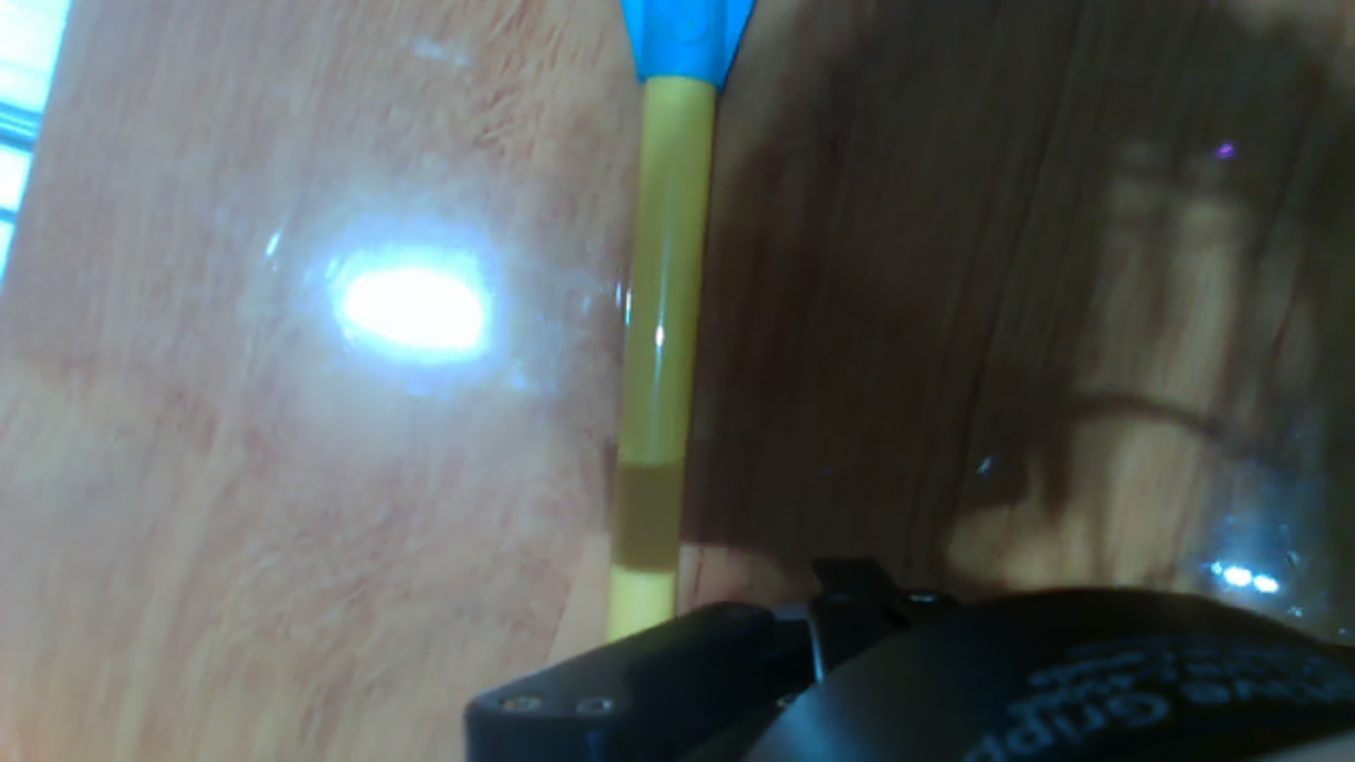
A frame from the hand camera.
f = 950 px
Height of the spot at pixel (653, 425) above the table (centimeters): 2.0
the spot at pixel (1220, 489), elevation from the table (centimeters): 0.0
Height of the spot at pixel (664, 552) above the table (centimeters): 1.9
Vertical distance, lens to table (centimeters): 27.3
